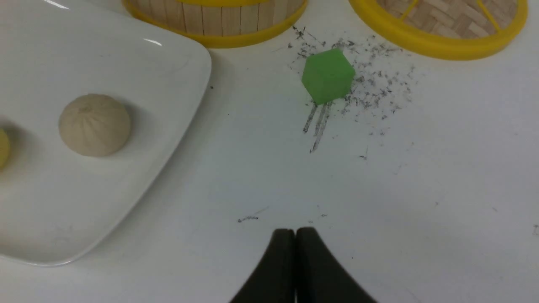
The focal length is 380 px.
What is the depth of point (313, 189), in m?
0.322
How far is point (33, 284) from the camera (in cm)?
26.7
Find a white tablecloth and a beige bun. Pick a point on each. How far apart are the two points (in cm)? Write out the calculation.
White tablecloth: pixel (379, 189), depth ≈ 32.8 cm
Beige bun: pixel (94, 125), depth ≈ 28.8 cm
Gap in the image plane ≈ 23.1 cm
Depth gap = 32.8 - 28.8 = 4.0 cm
Distance = √(gap in the image plane² + depth gap²) = √(23.1² + 4.0²) = 23.4 cm
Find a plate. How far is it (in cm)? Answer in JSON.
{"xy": [126, 63], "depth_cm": 36.2}
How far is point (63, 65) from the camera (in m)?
0.356
